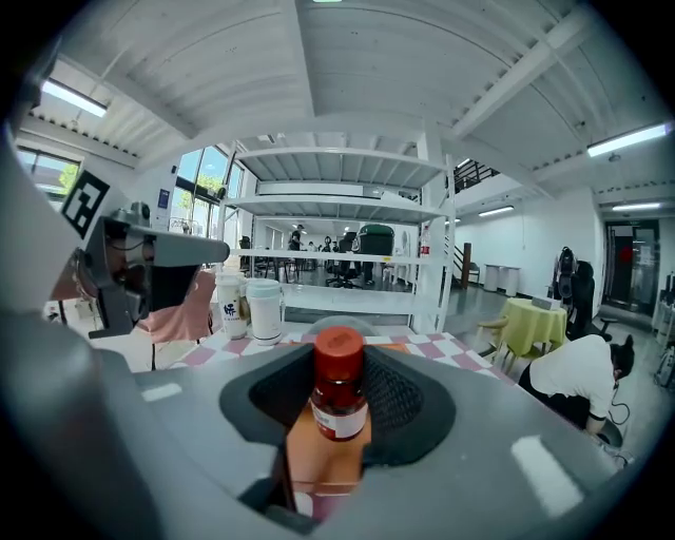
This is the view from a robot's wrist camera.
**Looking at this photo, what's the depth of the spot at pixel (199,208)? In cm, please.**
394.3 cm

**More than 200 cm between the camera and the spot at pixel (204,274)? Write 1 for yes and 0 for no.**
0

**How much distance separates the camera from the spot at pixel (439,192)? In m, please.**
1.518 m

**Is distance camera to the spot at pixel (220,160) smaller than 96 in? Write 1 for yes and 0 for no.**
0

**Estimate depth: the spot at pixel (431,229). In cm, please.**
148.4 cm

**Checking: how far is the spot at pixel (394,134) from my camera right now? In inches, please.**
63.1 in

